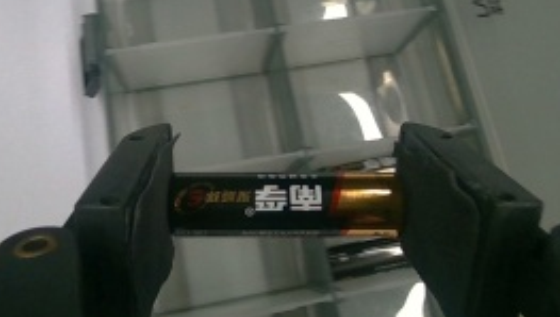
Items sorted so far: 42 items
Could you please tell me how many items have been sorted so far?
42 items
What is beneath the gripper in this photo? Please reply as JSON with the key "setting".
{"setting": "a clear tray divided into compartments"}
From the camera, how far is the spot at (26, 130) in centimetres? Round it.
19
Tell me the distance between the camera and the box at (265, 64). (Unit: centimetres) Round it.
20
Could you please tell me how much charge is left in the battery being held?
Sorry, the photo can't show that.
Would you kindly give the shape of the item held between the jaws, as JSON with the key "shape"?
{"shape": "cylinder"}
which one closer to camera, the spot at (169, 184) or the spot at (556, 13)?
spot at (169, 184)
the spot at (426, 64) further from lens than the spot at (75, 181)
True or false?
True
